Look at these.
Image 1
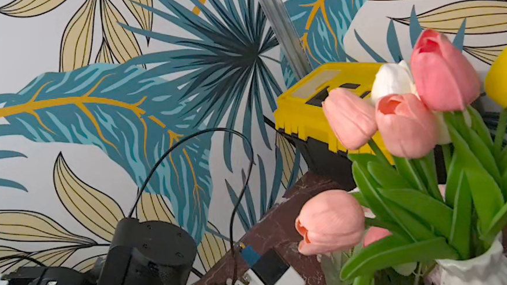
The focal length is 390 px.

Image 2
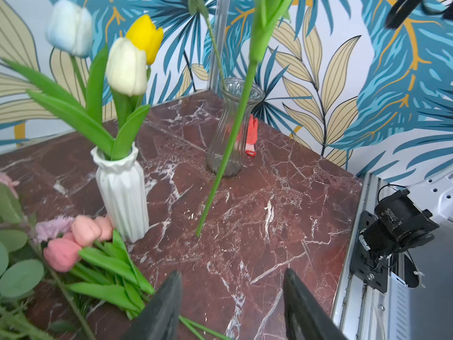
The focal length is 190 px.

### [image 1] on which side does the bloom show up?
right

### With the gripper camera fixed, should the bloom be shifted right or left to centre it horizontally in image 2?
right

